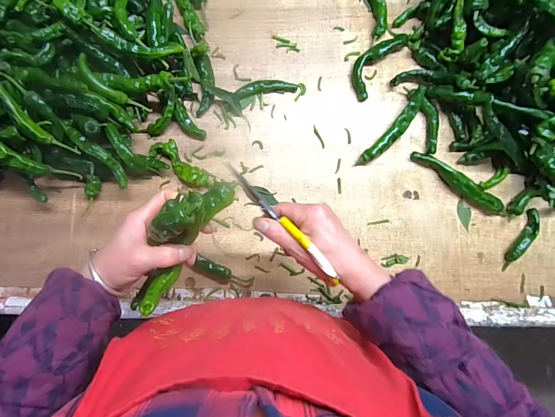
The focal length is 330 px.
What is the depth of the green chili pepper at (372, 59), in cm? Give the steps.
Endpoints: (405, 33), (357, 98)
Physical size ≈ 13.3 cm
Size in the image = √((405 − 357)² + (98 − 33)²) = 81 px
Depth = focal length × physical size ÷ size in the image = 330 × 13.3 ÷ 81 = 54.2 cm
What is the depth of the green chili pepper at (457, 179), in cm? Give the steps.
Endpoints: (413, 152), (502, 214)
Physical size ≈ 17.0 cm
Size in the image = √((502 − 413)² + (214 − 152)²) = 108 px
Depth = focal length × physical size ÷ size in the image = 330 × 17.0 ÷ 108 = 51.9 cm
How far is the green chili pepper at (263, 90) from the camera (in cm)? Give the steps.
Endpoints: (234, 94), (299, 85)
Physical size ≈ 10.8 cm
Size in the image = √((299 − 234)² + (94 − 85)²) = 66 px
Depth = focal length × physical size ÷ size in the image = 330 × 10.8 ÷ 66 = 54.0 cm
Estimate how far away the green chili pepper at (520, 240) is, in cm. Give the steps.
Endpoints: (535, 208), (503, 270)
Physical size ≈ 10.7 cm
Size in the image = √((535 − 503)² + (270 − 208)²) = 70 px
Depth = focal length × physical size ÷ size in the image = 330 × 10.7 ÷ 70 = 50.4 cm
